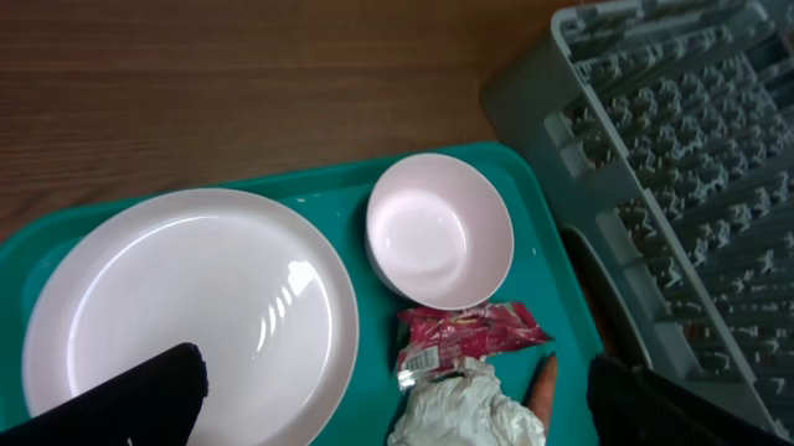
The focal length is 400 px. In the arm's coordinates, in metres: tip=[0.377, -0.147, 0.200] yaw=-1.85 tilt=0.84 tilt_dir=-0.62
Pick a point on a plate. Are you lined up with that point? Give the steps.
Plate: at (207, 270)
Where the gripper would land if lowered vertically: (292, 359)
Error right in the picture: about -0.061 m
Error up in the picture: about 0.057 m
Picture right, in the arm's axes = (cos(yaw), sin(yaw)) = (cos(-1.85), sin(-1.85)) = (-0.276, -0.961)
Picture up, in the arm's axes = (-sin(yaw), cos(yaw)) = (0.961, -0.276)
Move = error right * picture right + error up * picture up = -0.061 * (-0.276, -0.961) + 0.057 * (0.961, -0.276) = (0.072, 0.043) m
New position = tip + move = (0.377, -0.147) + (0.072, 0.043) = (0.449, -0.104) m
Length of the move = sqrt(0.072^2 + 0.043^2) = 0.084 m
Lined up (within 0.02 m)? 0.084 >= 0.02, so no
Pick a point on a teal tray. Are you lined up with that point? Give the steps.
Teal tray: at (326, 192)
Where the gripper would land if lowered vertically: (292, 359)
Error right in the picture: about 0.016 m
Error up in the picture: about 0.128 m
Picture right, in the arm's axes = (cos(yaw), sin(yaw)) = (cos(-1.85), sin(-1.85)) = (-0.276, -0.961)
Picture up, in the arm's axes = (-sin(yaw), cos(yaw)) = (0.961, -0.276)
Move = error right * picture right + error up * picture up = 0.016 * (-0.276, -0.961) + 0.128 * (0.961, -0.276) = (0.119, -0.051) m
New position = tip + move = (0.377, -0.147) + (0.119, -0.051) = (0.496, -0.198) m
Length of the move = sqrt(0.119^2 + (-0.051)^2) = 0.129 m
Lined up (within 0.02 m)? 0.129 >= 0.02, so no
